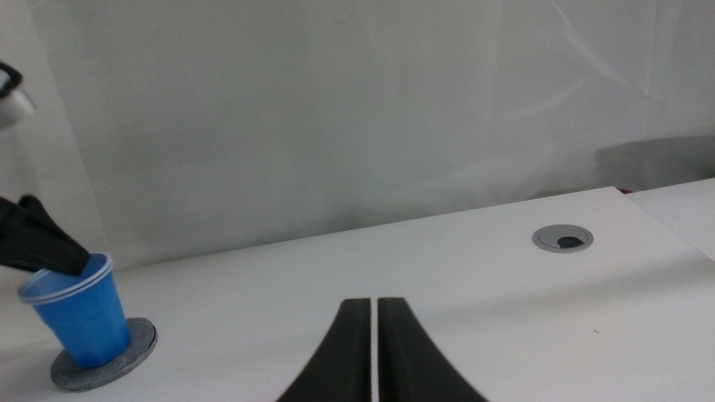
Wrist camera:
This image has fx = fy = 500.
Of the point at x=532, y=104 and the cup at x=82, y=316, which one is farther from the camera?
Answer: The point at x=532, y=104 is the more distant one.
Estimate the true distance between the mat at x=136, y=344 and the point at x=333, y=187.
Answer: That's roughly 27.1cm.
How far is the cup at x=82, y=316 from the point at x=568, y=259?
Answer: Estimated: 42.3cm.
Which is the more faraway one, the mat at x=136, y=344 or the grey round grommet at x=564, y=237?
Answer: Farther: the grey round grommet
